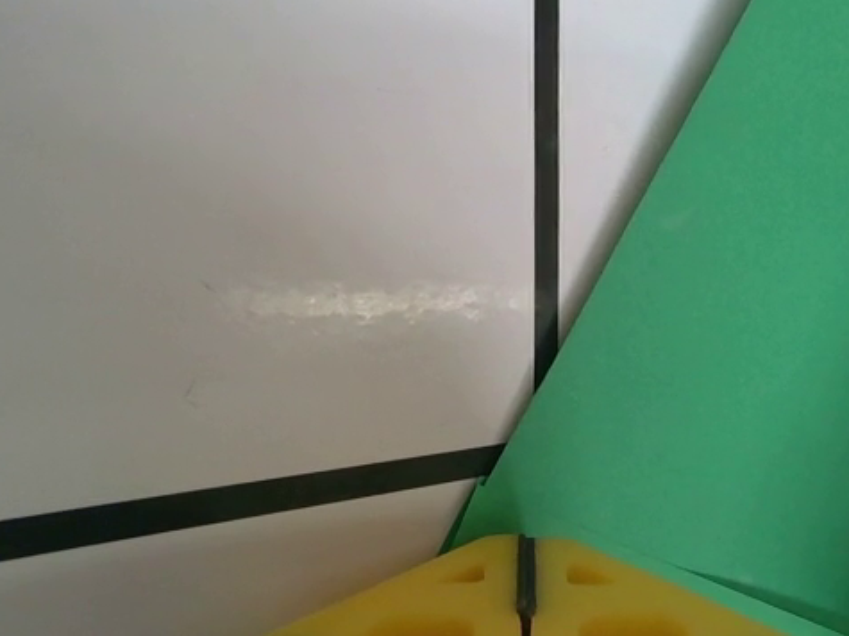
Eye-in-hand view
the green sheet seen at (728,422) forward offset from the jaw tips along the gripper's pointing direction: 1 inch
